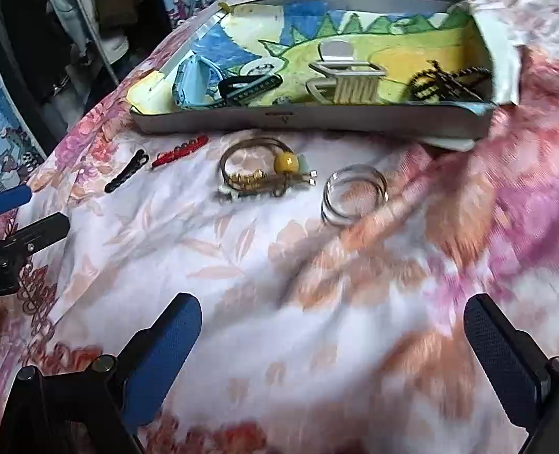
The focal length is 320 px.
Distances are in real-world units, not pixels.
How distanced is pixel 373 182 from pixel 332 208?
35 mm

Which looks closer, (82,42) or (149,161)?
(149,161)

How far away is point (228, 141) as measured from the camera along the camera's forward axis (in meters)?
0.253

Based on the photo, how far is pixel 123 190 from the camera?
0.903 ft

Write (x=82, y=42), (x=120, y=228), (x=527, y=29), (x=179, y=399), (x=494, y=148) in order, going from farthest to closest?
(x=82, y=42) > (x=527, y=29) > (x=120, y=228) > (x=494, y=148) > (x=179, y=399)

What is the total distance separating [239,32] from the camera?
382mm

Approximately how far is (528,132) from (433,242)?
110 mm

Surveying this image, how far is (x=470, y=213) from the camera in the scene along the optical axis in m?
0.141

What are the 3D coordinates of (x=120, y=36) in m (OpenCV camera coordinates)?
(-0.607, -0.660, 0.889)

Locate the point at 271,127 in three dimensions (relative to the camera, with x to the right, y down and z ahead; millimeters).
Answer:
(-8, -82, 253)

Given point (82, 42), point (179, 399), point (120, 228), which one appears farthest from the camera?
point (82, 42)

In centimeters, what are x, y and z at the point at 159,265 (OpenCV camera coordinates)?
(-7.3, 2.3, 18.0)

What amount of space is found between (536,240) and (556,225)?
0.017 m

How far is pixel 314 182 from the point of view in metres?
0.225

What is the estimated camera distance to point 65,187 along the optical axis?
296mm

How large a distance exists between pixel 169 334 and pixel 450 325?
117mm

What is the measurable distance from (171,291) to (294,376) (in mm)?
86

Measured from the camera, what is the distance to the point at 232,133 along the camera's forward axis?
0.853 feet

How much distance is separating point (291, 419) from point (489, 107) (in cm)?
21.7

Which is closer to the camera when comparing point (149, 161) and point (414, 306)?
point (414, 306)

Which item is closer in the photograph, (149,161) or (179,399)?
(179,399)

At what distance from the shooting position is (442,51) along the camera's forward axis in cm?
24.8

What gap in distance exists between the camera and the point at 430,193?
0.575ft
